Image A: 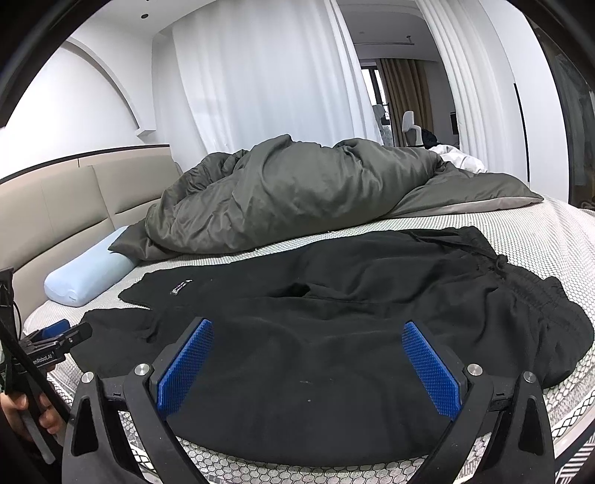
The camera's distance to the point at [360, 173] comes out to 62.8 cm.
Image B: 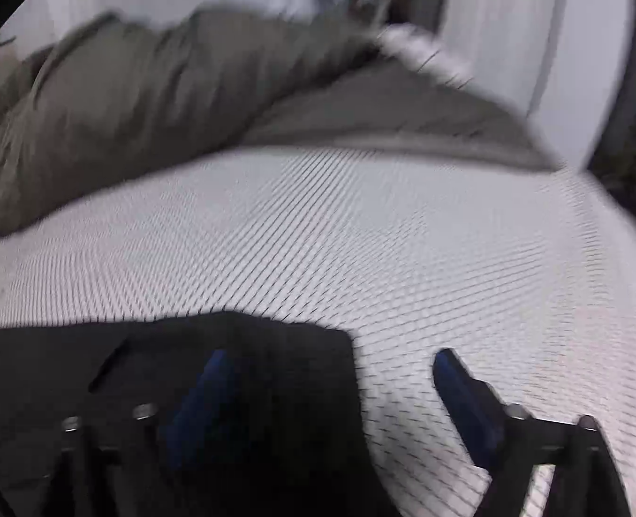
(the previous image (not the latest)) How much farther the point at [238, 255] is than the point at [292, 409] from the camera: 52.6 cm.
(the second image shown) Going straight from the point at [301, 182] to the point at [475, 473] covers 35.9 cm.
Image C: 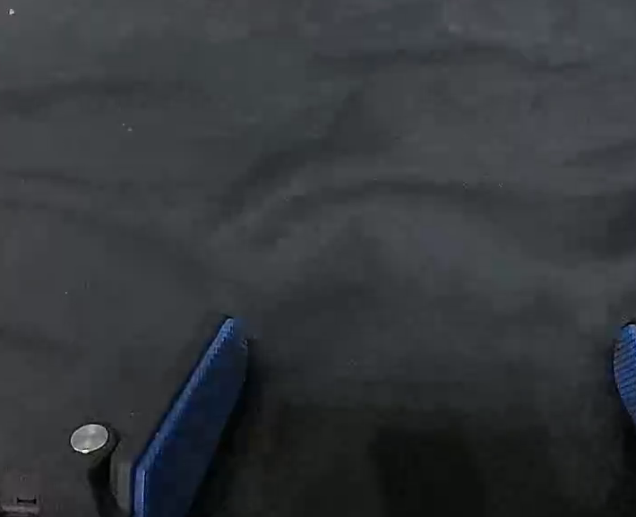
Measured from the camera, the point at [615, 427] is 12.0 cm away.
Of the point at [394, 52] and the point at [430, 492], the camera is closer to the point at [430, 492].
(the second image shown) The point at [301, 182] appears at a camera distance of 36.6 cm.
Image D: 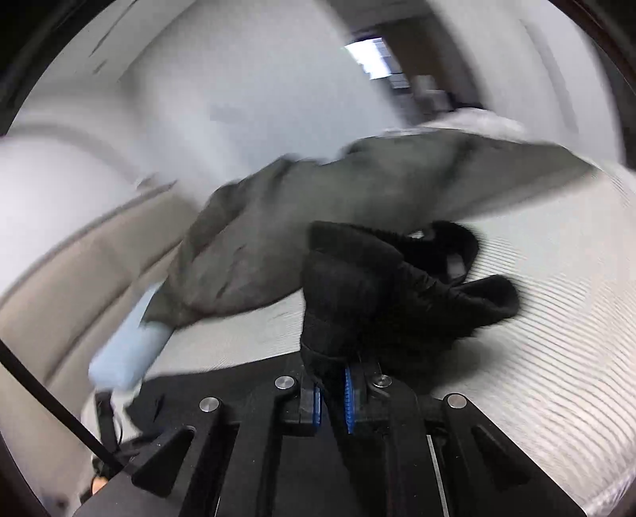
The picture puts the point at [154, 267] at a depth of 112.5 cm.
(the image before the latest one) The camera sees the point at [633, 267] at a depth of 14.0 cm.
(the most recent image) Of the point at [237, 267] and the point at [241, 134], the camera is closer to the point at [237, 267].
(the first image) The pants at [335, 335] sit 23.7 cm from the camera.
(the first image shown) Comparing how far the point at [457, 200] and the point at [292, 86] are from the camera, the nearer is the point at [457, 200].
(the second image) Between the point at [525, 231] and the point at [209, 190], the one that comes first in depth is the point at [525, 231].
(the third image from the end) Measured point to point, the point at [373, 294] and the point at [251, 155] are 29.1 cm apart.
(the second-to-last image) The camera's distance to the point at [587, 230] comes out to 14.8 cm.
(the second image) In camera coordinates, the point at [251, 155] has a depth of 41.0 cm.
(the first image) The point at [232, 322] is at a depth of 28.7 cm.
